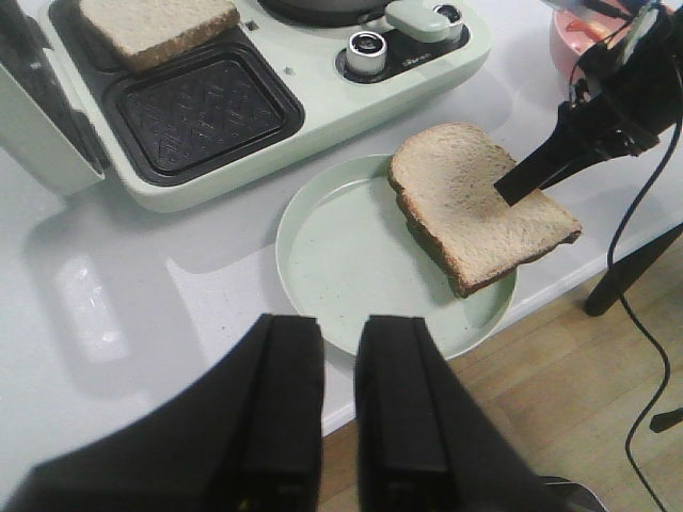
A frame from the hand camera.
Which is the more distant of pixel <377, 340> and pixel <90, 158>?
Answer:
pixel <90, 158>
the depth at pixel <78, 79>? Give it in m. Number only.
Answer:
0.428
Estimate the distance from the camera to pixel <111, 291>. Give it in m. Number only.
Answer:
0.394
Which is closer: pixel <475, 341>, pixel <488, 161>?
Answer:
pixel <475, 341>
How far from the camera would you say pixel <471, 335> is? Give it in m. Number only.
Answer:
0.380
Calculate the distance from pixel <488, 161> to pixel <475, 341>. Give it in m. Number only.
Answer:
0.150
